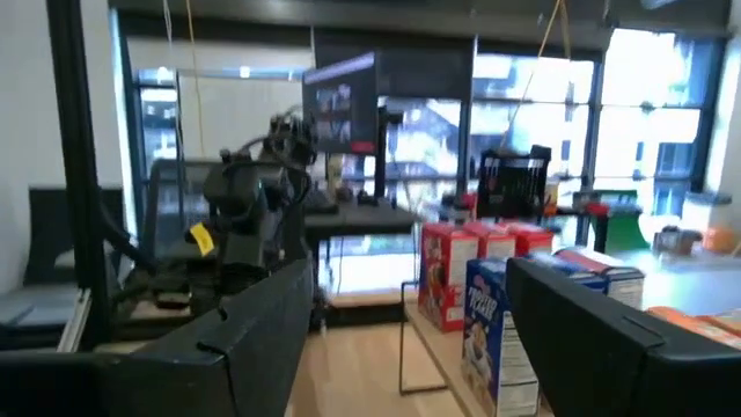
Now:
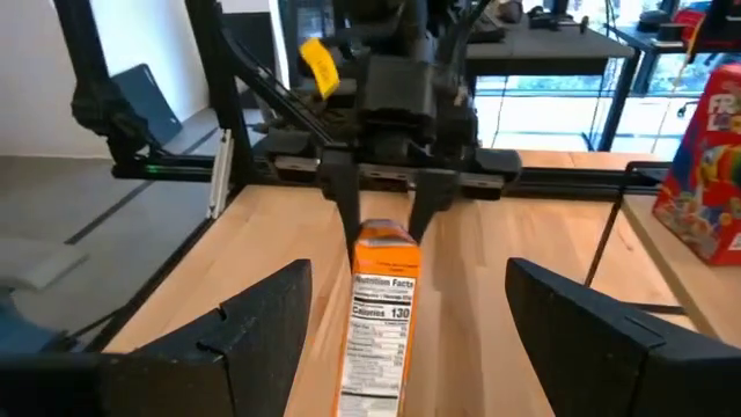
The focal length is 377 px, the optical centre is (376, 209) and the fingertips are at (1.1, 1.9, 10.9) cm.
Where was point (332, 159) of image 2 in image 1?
[201, 292]
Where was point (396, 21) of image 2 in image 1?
[248, 213]
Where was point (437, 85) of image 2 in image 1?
[266, 250]
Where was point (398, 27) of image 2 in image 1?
[249, 216]
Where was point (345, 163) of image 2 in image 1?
[210, 295]
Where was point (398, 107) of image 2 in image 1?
[244, 262]
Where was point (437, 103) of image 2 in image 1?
[266, 260]
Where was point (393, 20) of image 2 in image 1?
[246, 212]
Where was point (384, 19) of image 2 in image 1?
[241, 213]
